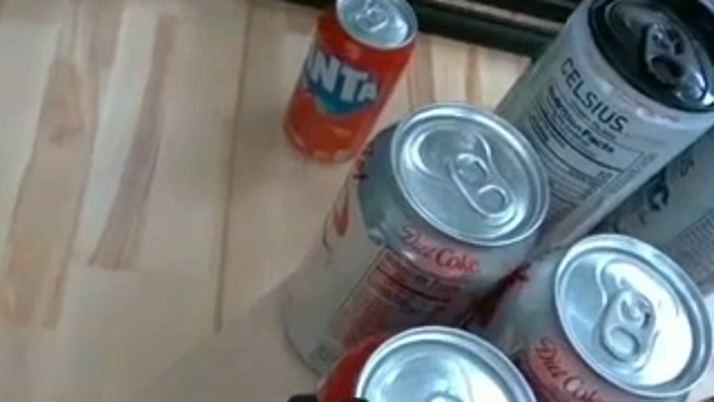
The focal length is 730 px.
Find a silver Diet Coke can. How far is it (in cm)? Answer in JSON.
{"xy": [596, 318], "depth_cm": 21.6}
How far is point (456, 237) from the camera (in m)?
0.217
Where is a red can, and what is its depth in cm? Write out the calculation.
Pixel: (362, 45)
Edge pixels: (309, 52), (391, 93)
Apparent size = √((391 - 309)² + (93 - 52)²) = 92 px
True size ≈ 6.0 cm
Depth = focal length × true size / apparent size = 730 × 6.0 / 92 = 47.6 cm
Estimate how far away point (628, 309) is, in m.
0.219
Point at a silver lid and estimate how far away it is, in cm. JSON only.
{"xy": [442, 383], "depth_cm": 19.4}
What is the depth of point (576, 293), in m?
0.219
